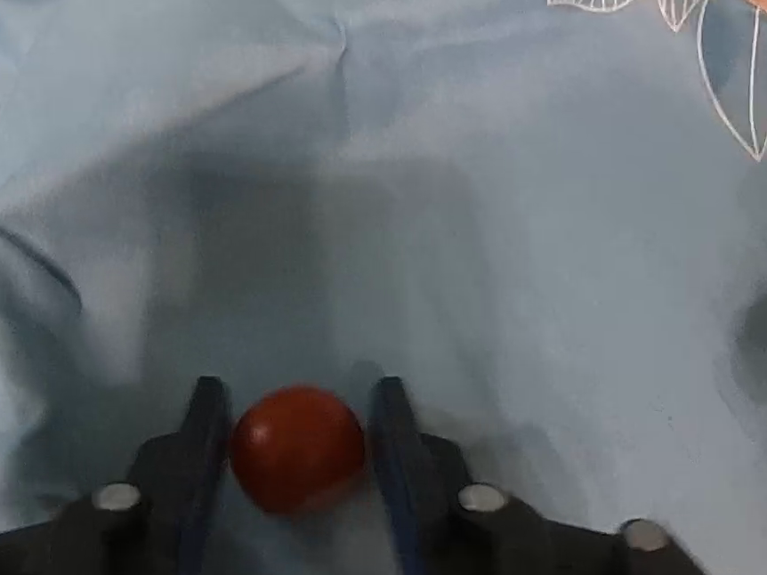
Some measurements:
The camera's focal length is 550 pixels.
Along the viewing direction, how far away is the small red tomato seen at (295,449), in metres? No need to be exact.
I'd say 0.10 metres.
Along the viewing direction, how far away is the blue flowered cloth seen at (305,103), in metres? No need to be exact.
I'd say 0.14 metres.
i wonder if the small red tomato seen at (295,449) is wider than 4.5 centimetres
No.
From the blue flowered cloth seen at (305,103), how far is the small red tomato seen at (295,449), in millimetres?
Somewhere around 90 millimetres.
